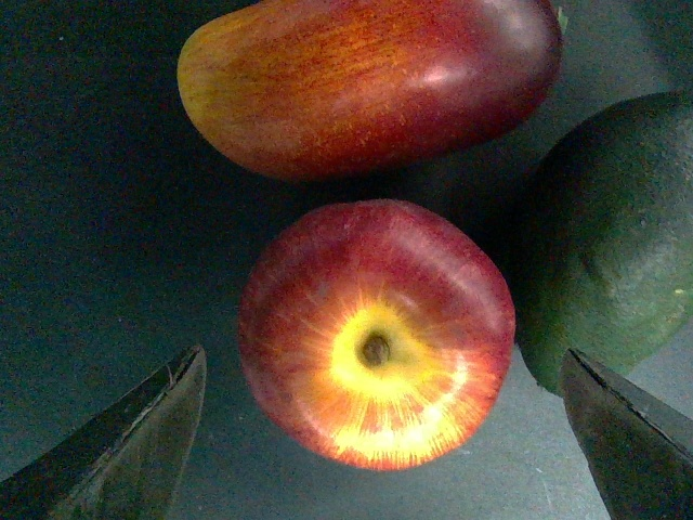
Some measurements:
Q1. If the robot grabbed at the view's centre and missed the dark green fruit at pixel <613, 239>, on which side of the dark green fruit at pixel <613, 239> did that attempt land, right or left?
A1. Left.

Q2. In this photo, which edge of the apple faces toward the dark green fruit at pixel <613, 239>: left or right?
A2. Right.

